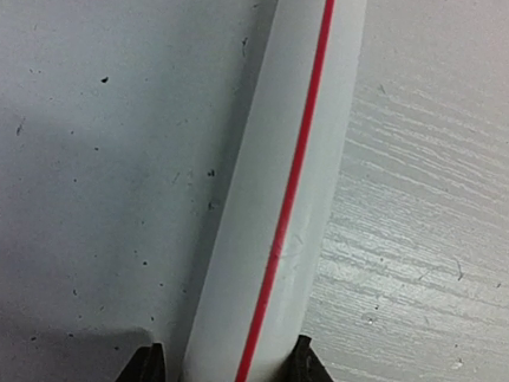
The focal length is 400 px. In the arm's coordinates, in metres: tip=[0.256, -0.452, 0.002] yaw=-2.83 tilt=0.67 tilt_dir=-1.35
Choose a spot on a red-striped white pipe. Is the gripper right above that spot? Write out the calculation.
Red-striped white pipe: at (256, 289)
Spot straight below the gripper: (228, 360)
Gap right in the image ≈ 0.006 m
Gap up in the image ≈ 0.020 m
Image right, in the arm's axes = (cos(yaw), sin(yaw)) = (cos(-2.83), sin(-2.83)) = (-0.952, -0.307)
Image up, in the arm's axes = (-sin(yaw), cos(yaw)) = (0.307, -0.952)
Move = gap right · image right + gap up · image up = 0.006 · (-0.952, -0.307) + 0.020 · (0.307, -0.952) = (0.000, -0.021) m
Goal = tip + move = (0.256, -0.452) + (0.000, -0.021) = (0.256, -0.473) m
Length of the move = √(0.000² + (-0.021)²) = 0.021 m
Lined up (within 0.02 m)? 0.021 ≥ 0.02, so no
